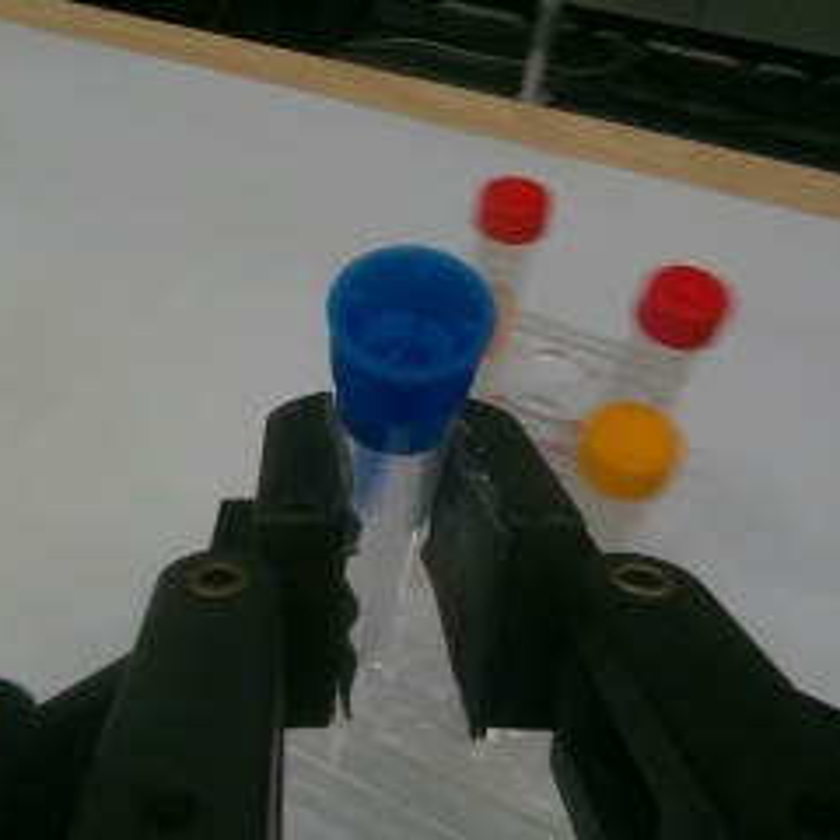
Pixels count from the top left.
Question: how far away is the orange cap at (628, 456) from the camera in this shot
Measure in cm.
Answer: About 15.9 cm.

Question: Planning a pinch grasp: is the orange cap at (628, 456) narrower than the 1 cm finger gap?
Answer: No.

